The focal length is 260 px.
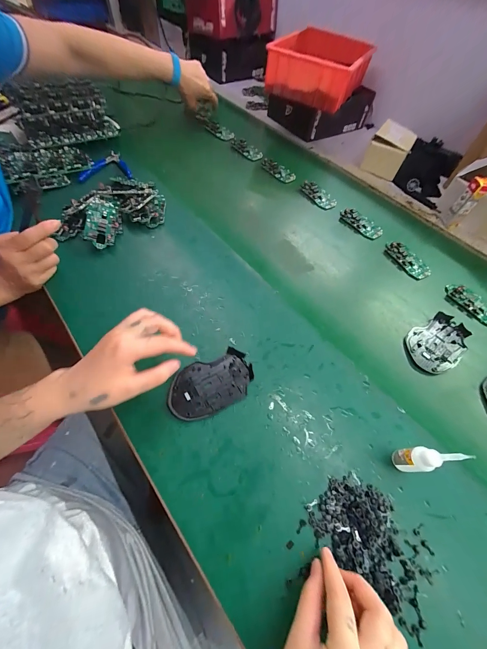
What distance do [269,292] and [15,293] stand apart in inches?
16.28

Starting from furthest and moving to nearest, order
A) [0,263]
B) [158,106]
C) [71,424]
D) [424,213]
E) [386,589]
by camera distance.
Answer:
[158,106]
[424,213]
[71,424]
[0,263]
[386,589]

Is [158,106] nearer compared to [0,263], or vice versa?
[0,263]

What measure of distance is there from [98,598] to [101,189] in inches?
23.34

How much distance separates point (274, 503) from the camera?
29.3 centimetres

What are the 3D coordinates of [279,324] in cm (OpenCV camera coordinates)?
(5.7, 0.0, 41.4)

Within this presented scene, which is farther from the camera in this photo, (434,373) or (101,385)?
(434,373)

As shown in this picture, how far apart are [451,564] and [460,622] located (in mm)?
43

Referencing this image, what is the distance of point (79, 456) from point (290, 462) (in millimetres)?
333

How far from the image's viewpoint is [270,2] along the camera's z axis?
2.824 feet

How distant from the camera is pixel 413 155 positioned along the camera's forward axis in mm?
654

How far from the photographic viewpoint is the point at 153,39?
1.10 m

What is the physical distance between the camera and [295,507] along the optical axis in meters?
0.29

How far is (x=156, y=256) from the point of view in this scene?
47.5cm

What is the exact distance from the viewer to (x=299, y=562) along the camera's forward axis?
269 mm

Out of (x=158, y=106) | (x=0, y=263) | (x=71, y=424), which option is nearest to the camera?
(x=0, y=263)

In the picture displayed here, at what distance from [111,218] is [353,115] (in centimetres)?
73.3

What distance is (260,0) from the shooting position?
2.677 ft

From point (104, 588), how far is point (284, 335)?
0.35m

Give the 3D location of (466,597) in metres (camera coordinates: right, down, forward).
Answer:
(0.222, 0.271, 0.262)

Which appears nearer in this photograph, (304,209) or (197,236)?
(197,236)

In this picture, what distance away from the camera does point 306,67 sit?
2.101 feet

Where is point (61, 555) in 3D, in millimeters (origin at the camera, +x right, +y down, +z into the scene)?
(-182, 230, 263)
